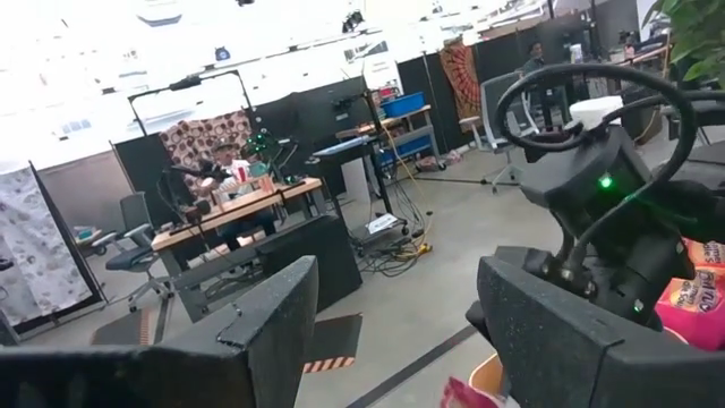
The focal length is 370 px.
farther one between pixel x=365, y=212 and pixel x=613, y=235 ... Pixel x=365, y=212
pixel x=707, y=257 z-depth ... 0.50 m
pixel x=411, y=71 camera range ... 5.05 m
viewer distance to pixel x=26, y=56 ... 3.68 m
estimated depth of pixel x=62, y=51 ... 3.78 m
